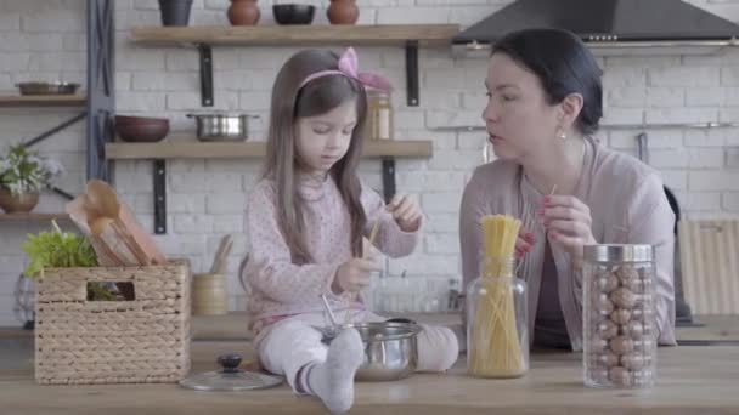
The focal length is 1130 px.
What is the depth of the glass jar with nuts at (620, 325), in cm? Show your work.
Edge pixels: (620, 244), (619, 388)
Physical span ≈ 22.1 cm
Span in the image = √((620 - 619)² + (388 - 244)²) = 144 px
Distance from the camera = focal length × physical span / span in the image = 1130 × 22.1 / 144 = 173.4 cm
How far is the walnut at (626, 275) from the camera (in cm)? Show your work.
Edge pixels: (616, 273), (638, 273)
Physical span ≈ 3.4 cm
Span in the image = 638 - 616 = 22 px
Distance from the camera = focal length × physical span / span in the image = 1130 × 3.4 / 22 = 174.6 cm
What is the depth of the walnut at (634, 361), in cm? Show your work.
Edge pixels: (620, 361), (644, 361)
Physical span ≈ 3.7 cm
Span in the image = 644 - 620 = 24 px
Distance from the camera = focal length × physical span / span in the image = 1130 × 3.7 / 24 = 174.2 cm
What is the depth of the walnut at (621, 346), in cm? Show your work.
Edge pixels: (609, 345), (634, 345)
Physical span ≈ 3.8 cm
Span in the image = 634 - 609 = 25 px
Distance from the camera = focal length × physical span / span in the image = 1130 × 3.8 / 25 = 171.8 cm
